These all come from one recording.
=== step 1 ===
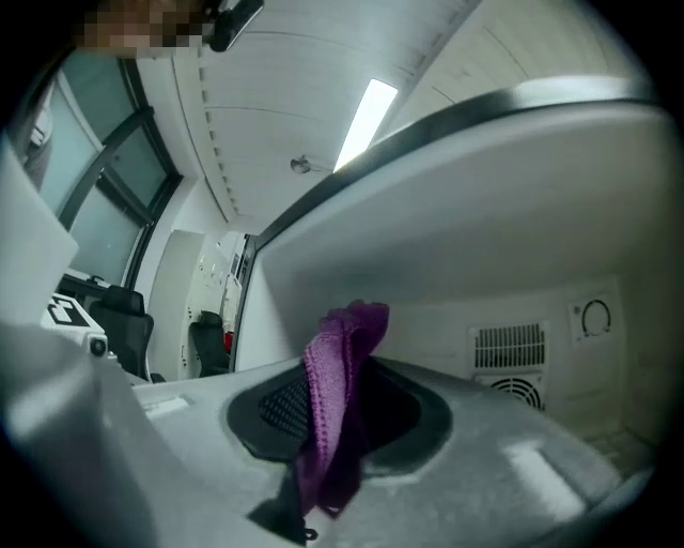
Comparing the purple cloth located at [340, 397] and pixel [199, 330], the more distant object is pixel [199, 330].
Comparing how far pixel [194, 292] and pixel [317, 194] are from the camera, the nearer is pixel [317, 194].
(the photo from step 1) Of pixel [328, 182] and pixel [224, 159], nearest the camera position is pixel [328, 182].
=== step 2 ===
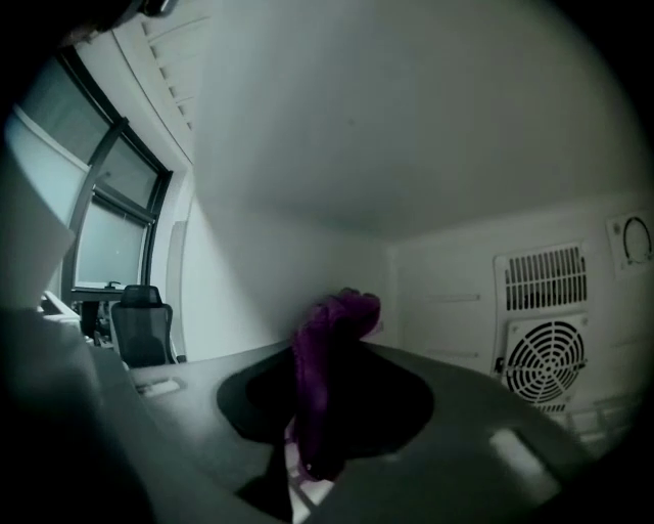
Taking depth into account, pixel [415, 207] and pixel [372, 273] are 3 in apart.
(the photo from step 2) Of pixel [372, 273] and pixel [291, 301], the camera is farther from pixel [372, 273].
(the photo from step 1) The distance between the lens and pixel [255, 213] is 98 in.
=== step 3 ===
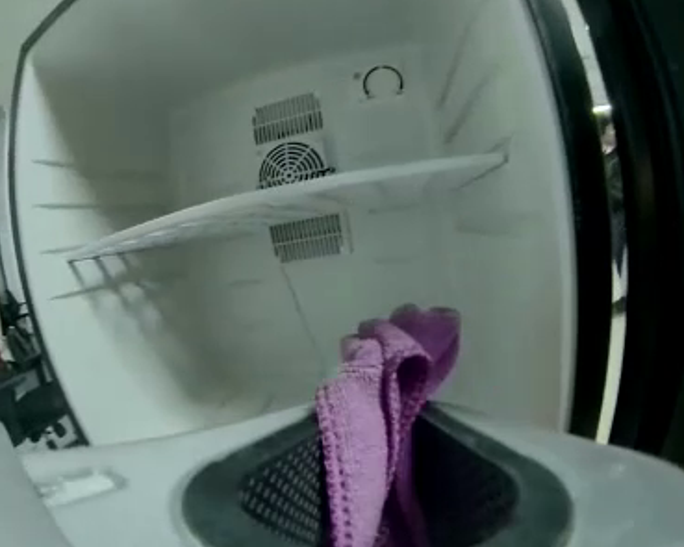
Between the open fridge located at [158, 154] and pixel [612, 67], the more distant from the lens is the open fridge located at [158, 154].
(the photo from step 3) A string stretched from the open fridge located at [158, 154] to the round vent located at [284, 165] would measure 7 in.
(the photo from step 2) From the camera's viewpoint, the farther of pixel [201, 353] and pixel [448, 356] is pixel [448, 356].
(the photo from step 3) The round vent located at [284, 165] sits 12 in from the camera.
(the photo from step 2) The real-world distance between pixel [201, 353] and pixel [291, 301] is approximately 3 in.
